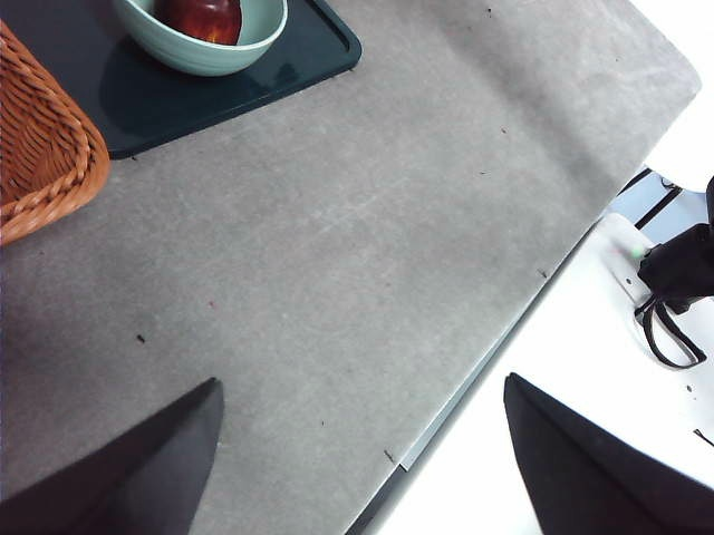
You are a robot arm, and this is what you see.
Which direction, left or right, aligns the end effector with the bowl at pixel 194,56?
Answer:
Looks like left.
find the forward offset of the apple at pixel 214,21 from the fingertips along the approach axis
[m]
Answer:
About 0.270m along the axis.
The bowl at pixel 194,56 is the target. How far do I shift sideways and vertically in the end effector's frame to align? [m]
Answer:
Go 0.112m left and 0.084m up.
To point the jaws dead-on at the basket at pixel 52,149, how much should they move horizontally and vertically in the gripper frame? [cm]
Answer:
It's 16.0cm left and 3.7cm up.
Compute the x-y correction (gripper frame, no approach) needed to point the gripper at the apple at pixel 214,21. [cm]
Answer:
You'd move 10.1cm left and 10.6cm up.
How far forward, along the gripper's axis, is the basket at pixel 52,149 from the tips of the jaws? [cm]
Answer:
Roughly 15.9cm ahead of the tips.
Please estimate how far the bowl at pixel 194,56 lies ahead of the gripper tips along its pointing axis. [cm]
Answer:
I'd say 25.2cm.
